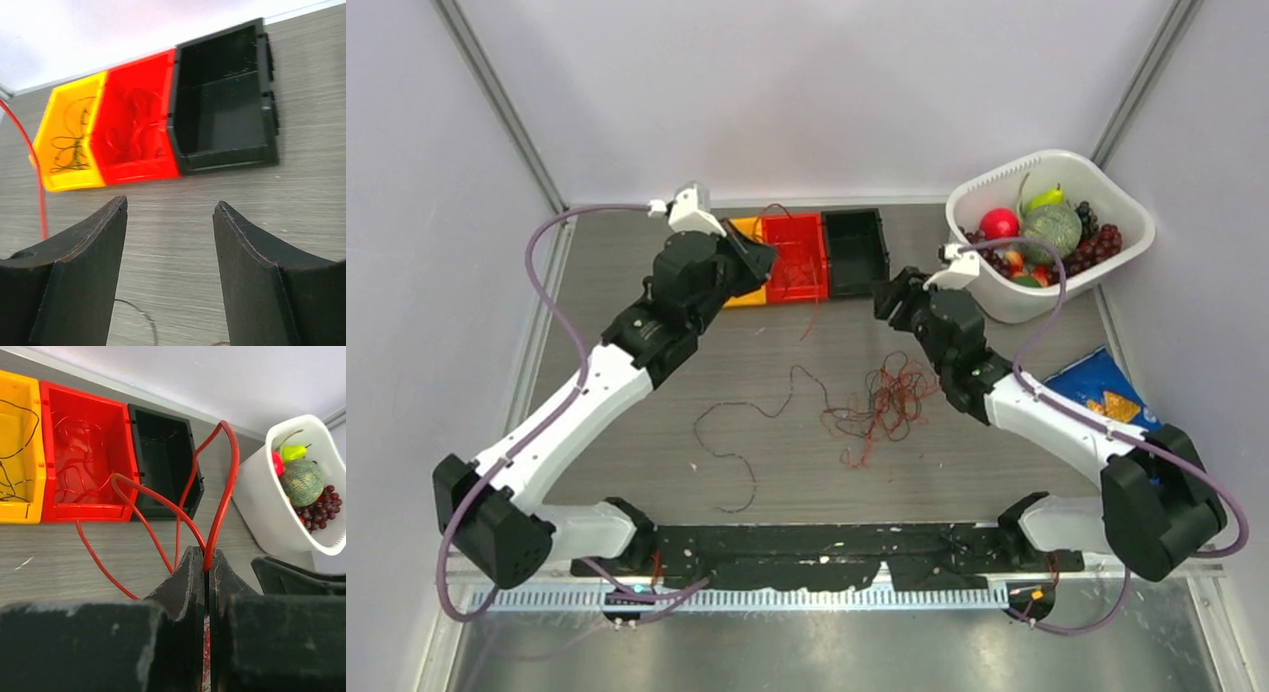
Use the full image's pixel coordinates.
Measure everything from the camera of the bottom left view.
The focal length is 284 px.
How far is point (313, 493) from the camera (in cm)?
67.5
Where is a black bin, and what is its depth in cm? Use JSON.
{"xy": [164, 454], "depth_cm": 55.2}
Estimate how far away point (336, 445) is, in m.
0.805
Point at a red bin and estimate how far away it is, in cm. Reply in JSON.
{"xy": [81, 454], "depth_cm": 44.5}
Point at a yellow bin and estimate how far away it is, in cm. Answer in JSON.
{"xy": [8, 454], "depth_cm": 37.8}
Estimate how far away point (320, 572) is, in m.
0.788
